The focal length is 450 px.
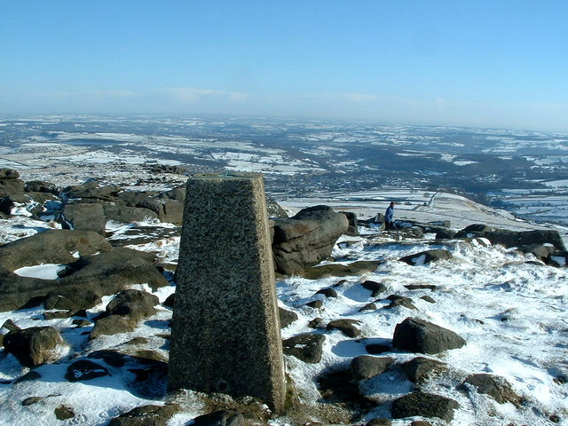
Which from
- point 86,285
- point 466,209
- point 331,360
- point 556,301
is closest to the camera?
point 331,360

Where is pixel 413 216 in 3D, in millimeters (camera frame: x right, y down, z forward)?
(13393, 322, 46625)

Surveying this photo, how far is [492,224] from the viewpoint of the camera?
47.0 meters

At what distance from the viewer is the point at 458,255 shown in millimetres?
14836

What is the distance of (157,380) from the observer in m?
6.02

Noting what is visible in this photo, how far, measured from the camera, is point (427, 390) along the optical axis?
6.05 meters

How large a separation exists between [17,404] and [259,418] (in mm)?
2820

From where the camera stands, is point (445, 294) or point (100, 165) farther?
point (100, 165)

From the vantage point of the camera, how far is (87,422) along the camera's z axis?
500 cm

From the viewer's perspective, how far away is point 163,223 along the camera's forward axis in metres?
17.7

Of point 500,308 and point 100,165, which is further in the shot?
point 100,165

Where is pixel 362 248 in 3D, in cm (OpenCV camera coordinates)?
(279, 128, 1599)

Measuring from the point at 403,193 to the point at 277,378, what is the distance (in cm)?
7313

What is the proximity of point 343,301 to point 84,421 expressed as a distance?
6209 millimetres

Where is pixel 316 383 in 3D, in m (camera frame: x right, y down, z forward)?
(0.47, 2.47, 6.50)

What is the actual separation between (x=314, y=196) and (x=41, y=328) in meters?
59.0

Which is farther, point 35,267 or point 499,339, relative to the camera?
point 35,267

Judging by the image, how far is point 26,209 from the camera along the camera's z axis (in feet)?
58.1

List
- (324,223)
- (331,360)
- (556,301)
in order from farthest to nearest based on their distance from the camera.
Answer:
(324,223), (556,301), (331,360)

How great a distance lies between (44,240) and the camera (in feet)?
36.5

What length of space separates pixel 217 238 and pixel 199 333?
1.25 m

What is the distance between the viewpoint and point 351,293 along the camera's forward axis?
10.9 meters

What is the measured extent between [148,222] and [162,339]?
33.8ft
